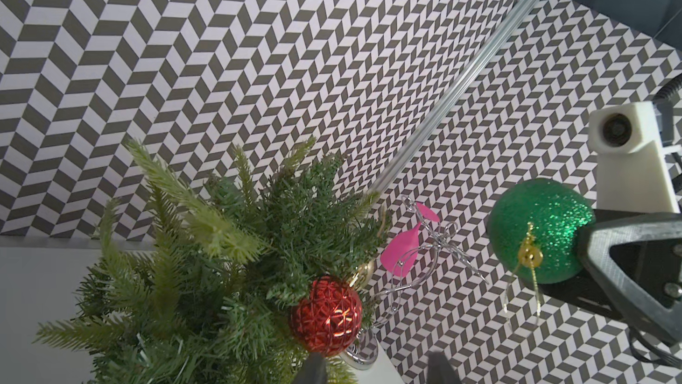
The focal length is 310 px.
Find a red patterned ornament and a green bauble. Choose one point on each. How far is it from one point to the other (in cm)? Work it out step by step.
Red patterned ornament: at (327, 316), depth: about 21.8 cm
Green bauble: at (542, 203), depth: about 17.0 cm
Difference in the image plane: about 14.3 cm
Depth difference = 21.8 - 17.0 = 4.8 cm
Straight-line distance = sqrt(difference in the image plane^2 + depth difference^2) = sqrt(14.3^2 + 4.8^2) = 15.1 cm
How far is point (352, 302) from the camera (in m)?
0.233
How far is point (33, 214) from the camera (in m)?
0.440
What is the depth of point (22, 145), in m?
0.382
